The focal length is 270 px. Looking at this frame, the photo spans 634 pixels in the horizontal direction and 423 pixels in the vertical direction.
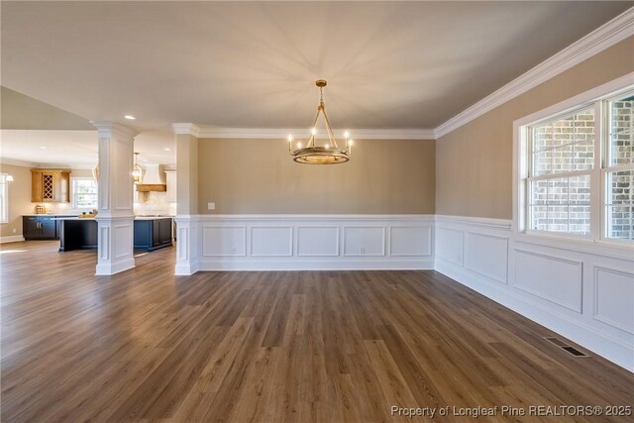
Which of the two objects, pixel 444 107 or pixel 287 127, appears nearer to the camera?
pixel 444 107

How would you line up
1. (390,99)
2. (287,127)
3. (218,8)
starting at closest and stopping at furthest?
1. (218,8)
2. (390,99)
3. (287,127)

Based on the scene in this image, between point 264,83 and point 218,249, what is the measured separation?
338 cm

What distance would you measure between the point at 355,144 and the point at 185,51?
3.49 m

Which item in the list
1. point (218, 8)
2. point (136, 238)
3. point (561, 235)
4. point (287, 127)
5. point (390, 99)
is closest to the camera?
point (218, 8)

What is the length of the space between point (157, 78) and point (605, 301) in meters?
4.98

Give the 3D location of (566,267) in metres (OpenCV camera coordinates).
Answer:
(2.47, 0.56, 2.71)

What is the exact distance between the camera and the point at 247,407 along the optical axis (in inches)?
68.2

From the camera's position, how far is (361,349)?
8.01 feet

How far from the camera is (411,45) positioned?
249cm

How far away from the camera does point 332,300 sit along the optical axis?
3.70 meters

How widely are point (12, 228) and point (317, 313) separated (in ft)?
38.4

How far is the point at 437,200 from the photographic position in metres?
5.45

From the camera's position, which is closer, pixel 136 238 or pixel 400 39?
pixel 400 39

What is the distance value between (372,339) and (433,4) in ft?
9.25

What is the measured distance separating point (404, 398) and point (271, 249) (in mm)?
3931

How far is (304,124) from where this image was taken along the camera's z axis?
16.2 feet

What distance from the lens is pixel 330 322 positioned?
300 centimetres

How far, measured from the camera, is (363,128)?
17.3ft

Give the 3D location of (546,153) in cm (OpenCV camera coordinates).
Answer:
(260, -66, 310)

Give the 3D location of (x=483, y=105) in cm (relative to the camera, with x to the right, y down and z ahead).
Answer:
(237, -151, 389)

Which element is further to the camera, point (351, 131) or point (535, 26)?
point (351, 131)

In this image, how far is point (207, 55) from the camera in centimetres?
268
